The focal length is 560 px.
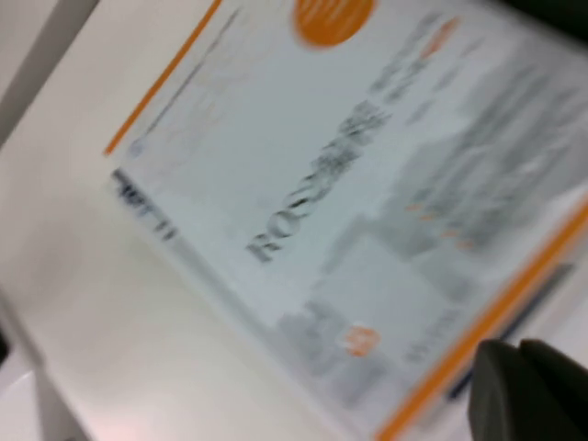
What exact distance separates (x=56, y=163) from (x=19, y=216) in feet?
0.187

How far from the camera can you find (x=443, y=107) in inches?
11.16

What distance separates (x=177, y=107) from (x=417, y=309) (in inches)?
8.09

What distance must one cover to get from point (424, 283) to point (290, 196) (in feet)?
0.297

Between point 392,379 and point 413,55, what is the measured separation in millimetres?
168

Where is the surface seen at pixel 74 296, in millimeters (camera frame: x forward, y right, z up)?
(438, -169, -50)

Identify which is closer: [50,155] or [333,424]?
[333,424]

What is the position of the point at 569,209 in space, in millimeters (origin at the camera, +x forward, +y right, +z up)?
(248, 122, 10)

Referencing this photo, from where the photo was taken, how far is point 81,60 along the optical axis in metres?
0.506

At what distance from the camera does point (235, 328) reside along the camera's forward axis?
337mm

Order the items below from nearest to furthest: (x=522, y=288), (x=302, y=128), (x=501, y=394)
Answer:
1. (x=501, y=394)
2. (x=522, y=288)
3. (x=302, y=128)

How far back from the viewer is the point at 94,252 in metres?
0.440

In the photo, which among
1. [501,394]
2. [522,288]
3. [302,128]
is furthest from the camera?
[302,128]

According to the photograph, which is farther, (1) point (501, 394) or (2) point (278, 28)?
(2) point (278, 28)

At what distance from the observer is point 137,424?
1.259ft

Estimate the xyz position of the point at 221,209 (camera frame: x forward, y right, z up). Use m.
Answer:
(0.337, -0.043, 0.014)

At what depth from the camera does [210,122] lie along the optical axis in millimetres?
353

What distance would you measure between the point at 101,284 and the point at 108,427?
0.105 m

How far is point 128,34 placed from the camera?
1.598 feet

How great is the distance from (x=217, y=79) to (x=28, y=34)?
299 millimetres

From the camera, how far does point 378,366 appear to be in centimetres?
27.4

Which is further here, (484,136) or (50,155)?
(50,155)

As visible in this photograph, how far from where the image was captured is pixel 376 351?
27.5cm
